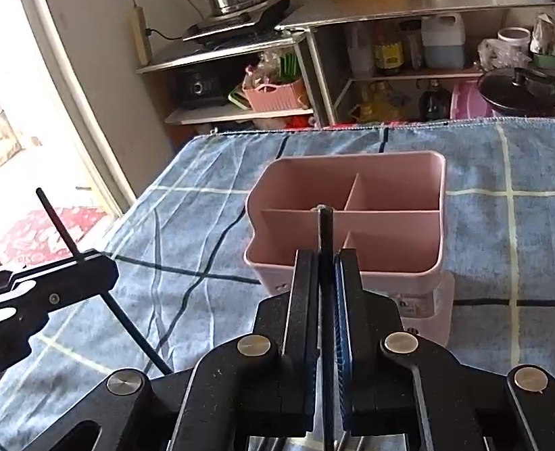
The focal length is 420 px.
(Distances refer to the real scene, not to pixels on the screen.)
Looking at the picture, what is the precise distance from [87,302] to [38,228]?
2.102m

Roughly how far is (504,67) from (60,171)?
2.842m

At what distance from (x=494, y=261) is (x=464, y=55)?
125.6 cm

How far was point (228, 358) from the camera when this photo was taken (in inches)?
3.17

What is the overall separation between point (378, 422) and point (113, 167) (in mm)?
1672

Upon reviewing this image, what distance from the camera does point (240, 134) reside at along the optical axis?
0.731 meters

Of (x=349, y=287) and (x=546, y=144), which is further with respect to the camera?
(x=546, y=144)

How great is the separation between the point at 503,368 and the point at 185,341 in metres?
0.298

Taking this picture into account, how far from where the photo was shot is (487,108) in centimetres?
123.3

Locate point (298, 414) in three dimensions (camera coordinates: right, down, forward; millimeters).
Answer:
(3, 36, 73)

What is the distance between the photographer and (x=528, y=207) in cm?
39.5

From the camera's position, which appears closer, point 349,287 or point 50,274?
point 349,287

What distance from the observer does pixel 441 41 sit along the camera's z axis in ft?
4.358

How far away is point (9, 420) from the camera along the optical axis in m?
0.374

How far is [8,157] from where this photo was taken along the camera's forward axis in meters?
3.556

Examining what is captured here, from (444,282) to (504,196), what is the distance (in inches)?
7.08

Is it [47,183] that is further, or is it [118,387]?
[47,183]

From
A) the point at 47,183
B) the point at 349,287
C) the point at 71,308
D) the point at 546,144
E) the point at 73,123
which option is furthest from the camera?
the point at 47,183

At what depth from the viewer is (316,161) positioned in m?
0.342

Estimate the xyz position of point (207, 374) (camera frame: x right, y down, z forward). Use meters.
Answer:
(-0.014, 0.029, 0.077)

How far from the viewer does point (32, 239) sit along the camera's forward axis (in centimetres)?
213.4

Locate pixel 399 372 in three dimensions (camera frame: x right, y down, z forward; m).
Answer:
(0.024, 0.030, 0.078)

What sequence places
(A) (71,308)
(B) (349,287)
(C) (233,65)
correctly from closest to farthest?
1. (B) (349,287)
2. (A) (71,308)
3. (C) (233,65)
